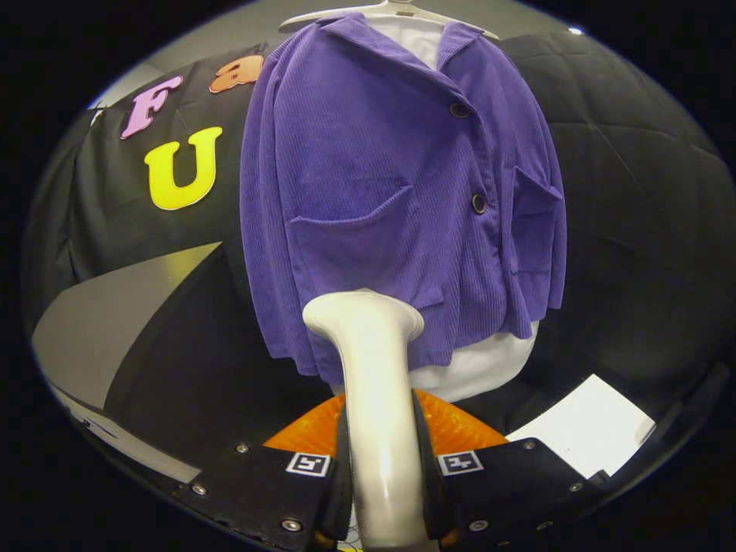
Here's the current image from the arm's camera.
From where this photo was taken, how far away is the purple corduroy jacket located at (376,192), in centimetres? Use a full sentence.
The purple corduroy jacket located at (376,192) is at a depth of 22.7 cm.
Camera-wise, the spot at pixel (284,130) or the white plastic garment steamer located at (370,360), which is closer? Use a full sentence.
In the depth comparison of the spot at pixel (284,130) and the white plastic garment steamer located at (370,360), the closer one is the white plastic garment steamer located at (370,360).
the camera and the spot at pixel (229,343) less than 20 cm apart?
nope
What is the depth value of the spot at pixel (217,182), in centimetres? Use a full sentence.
The z-distance from the camera to the spot at pixel (217,182) is 66.3 cm.
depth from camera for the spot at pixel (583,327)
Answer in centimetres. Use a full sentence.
From the lens, the spot at pixel (583,327) is about 52.0 cm away.
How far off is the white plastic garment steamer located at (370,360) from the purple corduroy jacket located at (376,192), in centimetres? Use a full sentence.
The estimated distance from the white plastic garment steamer located at (370,360) to the purple corduroy jacket located at (376,192) is 17.4 cm.
